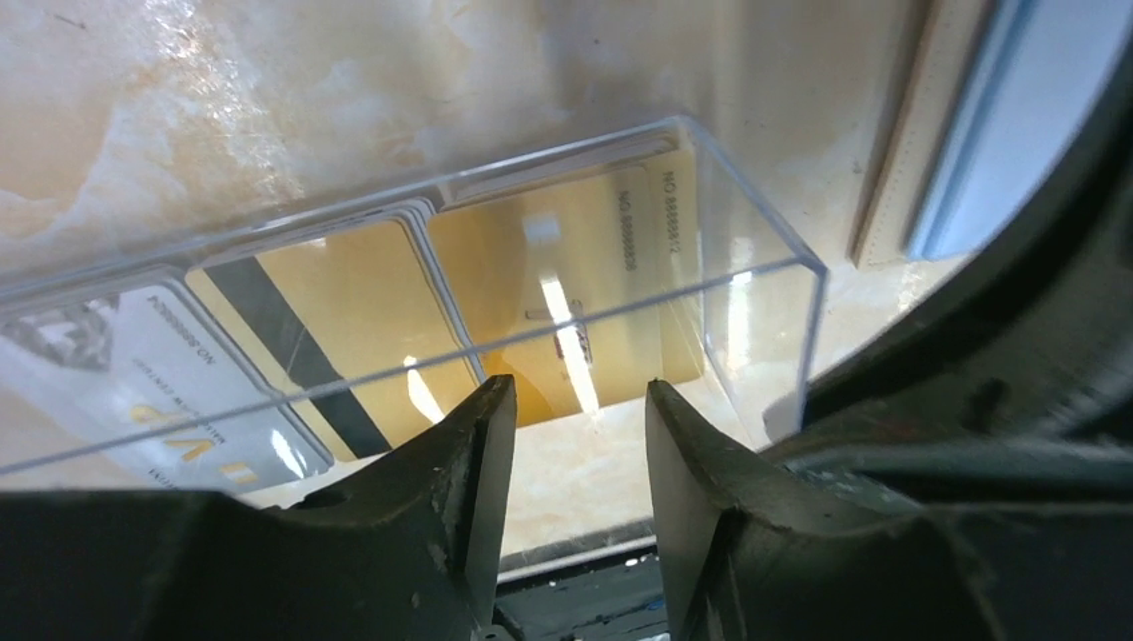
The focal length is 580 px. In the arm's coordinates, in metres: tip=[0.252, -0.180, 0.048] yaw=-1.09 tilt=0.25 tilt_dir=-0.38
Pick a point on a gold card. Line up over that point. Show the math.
Gold card: pixel (548, 250)
Spot straight below the gripper: (560, 333)
Offset right in the picture ≈ -0.003 m
Offset up in the picture ≈ 0.029 m
Picture right, in the arm's axes = (cos(yaw), sin(yaw)) = (cos(-1.09), sin(-1.09)) = (0.462, -0.887)
Picture up, in the arm's axes = (-sin(yaw), cos(yaw)) = (0.887, 0.462)
Move = offset right * picture right + offset up * picture up = -0.003 * (0.462, -0.887) + 0.029 * (0.887, 0.462) = (0.024, 0.016) m
Goal = tip + move = (0.252, -0.180) + (0.024, 0.016) = (0.276, -0.164) m
Distance to move = sqrt(0.024^2 + 0.016^2) = 0.029 m
Lined up before moving (within 0.02 m)? 0.029 >= 0.02, so no
